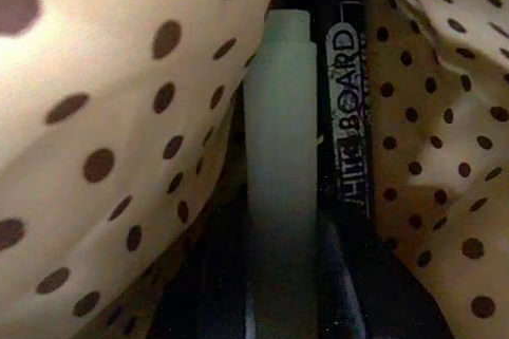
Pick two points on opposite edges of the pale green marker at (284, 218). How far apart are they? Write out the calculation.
True size ≈ 1.4 cm
Opposite edges: (249, 219), (315, 218)
Apparent size = √((315 - 249)² + (219 - 218)²) = 66 px
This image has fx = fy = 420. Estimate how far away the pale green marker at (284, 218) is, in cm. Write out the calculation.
Distance from the camera = focal length · true size / apparent size = 420 · 1.4 / 66 = 8.9 cm
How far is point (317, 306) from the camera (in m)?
0.09
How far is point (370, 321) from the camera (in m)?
0.06
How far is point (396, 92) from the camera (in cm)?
10.2
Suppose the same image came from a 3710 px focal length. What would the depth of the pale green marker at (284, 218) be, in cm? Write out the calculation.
Distance from the camera = focal length · true size / apparent size = 3710 · 1.4 / 66 = 78.7 cm
